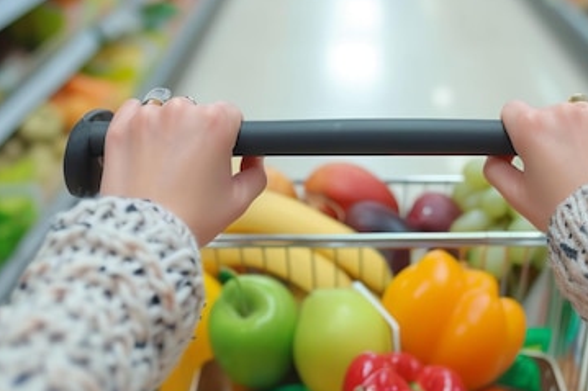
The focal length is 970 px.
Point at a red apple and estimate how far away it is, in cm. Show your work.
Pixel: (346, 188)
Opposite edges: (303, 185), (392, 193)
Span in pixels = √((392 − 303)² + (193 − 185)²) = 89 px
True span ≈ 8.0 cm
Distance = focal length × true span / span in pixels = 970 × 8.0 / 89 = 87.2 cm
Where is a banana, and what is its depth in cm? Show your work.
Pixel: (313, 223)
Opposite edges: (251, 205), (392, 275)
Span in pixels = √((392 − 251)² + (275 − 205)²) = 157 px
True span ≈ 13.4 cm
Distance = focal length × true span / span in pixels = 970 × 13.4 / 157 = 82.8 cm
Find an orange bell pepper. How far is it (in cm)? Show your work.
Pixel: (456, 318)
Opposite edges: (398, 274), (511, 362)
Span in pixels = √((511 − 398)² + (362 − 274)²) = 143 px
True span ≈ 11.2 cm
Distance = focal length × true span / span in pixels = 970 × 11.2 / 143 = 76.0 cm
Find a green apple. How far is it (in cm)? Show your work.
Pixel: (254, 331)
Opposite edges: (251, 275), (256, 388)
Span in pixels = √((256 − 251)² + (388 − 275)²) = 113 px
True span ≈ 8.7 cm
Distance = focal length × true span / span in pixels = 970 × 8.7 / 113 = 74.7 cm
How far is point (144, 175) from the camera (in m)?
0.584
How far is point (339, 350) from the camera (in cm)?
73.1
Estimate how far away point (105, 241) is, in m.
0.519
